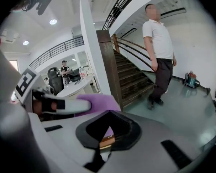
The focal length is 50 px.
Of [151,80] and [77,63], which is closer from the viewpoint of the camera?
[151,80]

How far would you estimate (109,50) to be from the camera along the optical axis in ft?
1.549

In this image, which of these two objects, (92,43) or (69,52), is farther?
(69,52)

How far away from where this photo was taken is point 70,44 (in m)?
2.711

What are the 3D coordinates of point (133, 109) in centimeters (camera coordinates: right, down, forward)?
(47.0, 43.1, 90.1)

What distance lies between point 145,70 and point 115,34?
2.237m

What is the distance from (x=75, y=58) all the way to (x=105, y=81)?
3.876m

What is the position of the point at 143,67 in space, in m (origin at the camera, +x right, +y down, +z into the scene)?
(1.738, -0.900, 2.234)

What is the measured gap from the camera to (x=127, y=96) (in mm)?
1080

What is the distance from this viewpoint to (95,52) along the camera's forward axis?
0.447m

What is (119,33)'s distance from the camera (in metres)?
1.867

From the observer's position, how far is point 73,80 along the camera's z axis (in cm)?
98.5

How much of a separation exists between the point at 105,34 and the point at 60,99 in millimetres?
634

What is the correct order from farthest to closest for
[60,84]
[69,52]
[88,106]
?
1. [69,52]
2. [60,84]
3. [88,106]

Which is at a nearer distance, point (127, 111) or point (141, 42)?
point (127, 111)

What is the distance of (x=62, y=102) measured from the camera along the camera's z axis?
82 mm

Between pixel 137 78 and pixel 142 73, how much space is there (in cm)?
24.8

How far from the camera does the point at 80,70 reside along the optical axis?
0.703m

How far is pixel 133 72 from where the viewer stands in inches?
59.72

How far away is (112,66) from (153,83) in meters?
1.339

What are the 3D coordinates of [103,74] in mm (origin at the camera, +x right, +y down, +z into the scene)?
(-45, -127, 547)

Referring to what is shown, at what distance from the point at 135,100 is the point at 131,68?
0.964 metres

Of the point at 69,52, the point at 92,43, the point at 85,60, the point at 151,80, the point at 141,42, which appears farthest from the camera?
the point at 85,60
